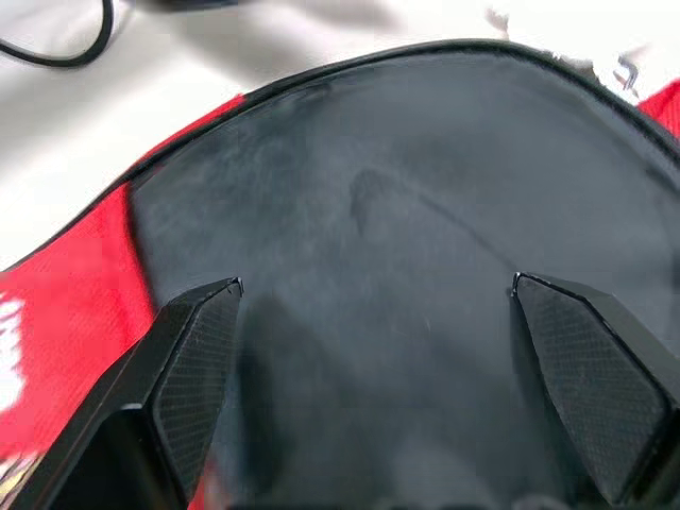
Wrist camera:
pixel (291, 333) distance to camera: 10.6cm.
spatial distance pixel (164, 408) to pixel (320, 250): 6.5cm.
extra camera distance pixel (609, 143) compared to pixel (164, 408): 7.0cm.
range delta pixel (576, 83) minus pixel (410, 436): 5.7cm.
pixel (568, 250) depth (from camera): 11.7cm.
line length pixel (576, 83) to pixel (609, 143): 3.0cm.
